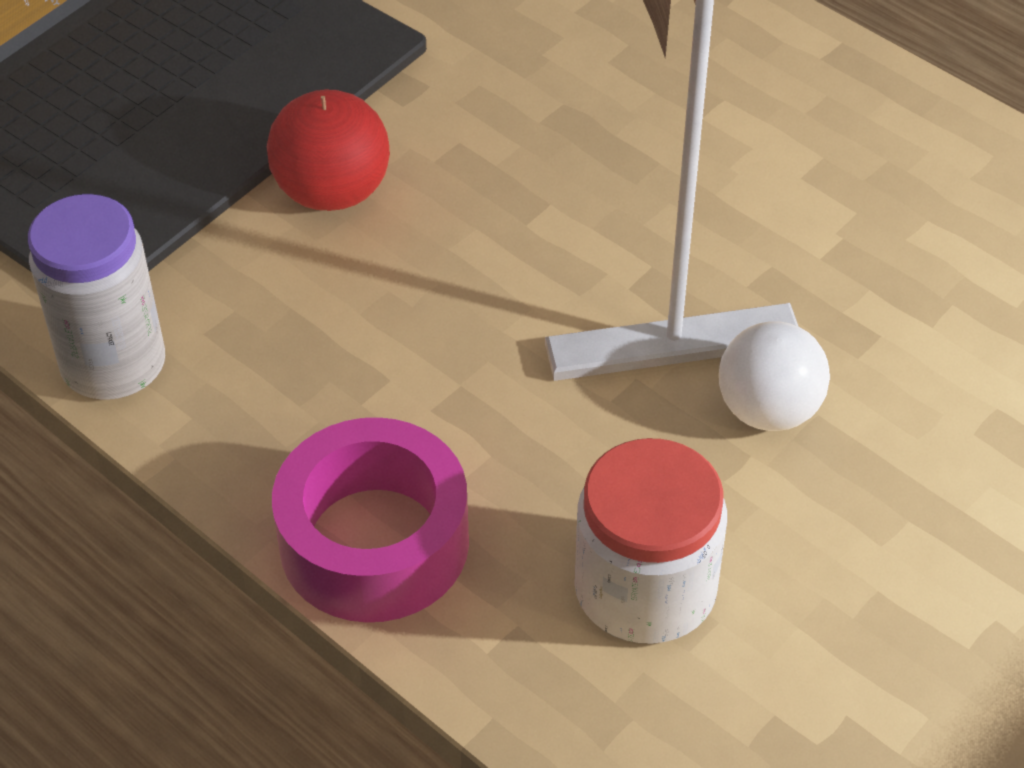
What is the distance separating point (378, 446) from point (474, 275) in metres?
0.188

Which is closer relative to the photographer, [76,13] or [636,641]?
[636,641]

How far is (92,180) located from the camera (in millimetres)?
1338

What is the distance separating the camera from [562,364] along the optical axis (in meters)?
1.234

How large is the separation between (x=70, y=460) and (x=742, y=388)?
4.025 ft

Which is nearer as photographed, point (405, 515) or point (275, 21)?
point (405, 515)

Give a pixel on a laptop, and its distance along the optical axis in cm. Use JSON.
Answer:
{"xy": [168, 100], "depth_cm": 138.8}

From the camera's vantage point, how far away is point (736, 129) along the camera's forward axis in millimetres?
1385

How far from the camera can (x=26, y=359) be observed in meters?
1.254

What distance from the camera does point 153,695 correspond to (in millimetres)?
2031

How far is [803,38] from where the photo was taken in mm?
1446

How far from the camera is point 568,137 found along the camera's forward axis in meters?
1.381

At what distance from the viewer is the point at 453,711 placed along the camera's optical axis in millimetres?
1092

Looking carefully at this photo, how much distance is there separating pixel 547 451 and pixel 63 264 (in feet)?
1.012

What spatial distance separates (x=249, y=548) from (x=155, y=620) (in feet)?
3.167

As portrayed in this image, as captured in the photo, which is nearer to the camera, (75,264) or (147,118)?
(75,264)

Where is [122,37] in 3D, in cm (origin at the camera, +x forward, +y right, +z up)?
(142.9, -28.2, 25.1)

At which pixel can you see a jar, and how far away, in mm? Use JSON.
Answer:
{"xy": [96, 296], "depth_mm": 1154}

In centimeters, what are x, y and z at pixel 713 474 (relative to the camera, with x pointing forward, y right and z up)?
(107.7, 11.0, -4.9)
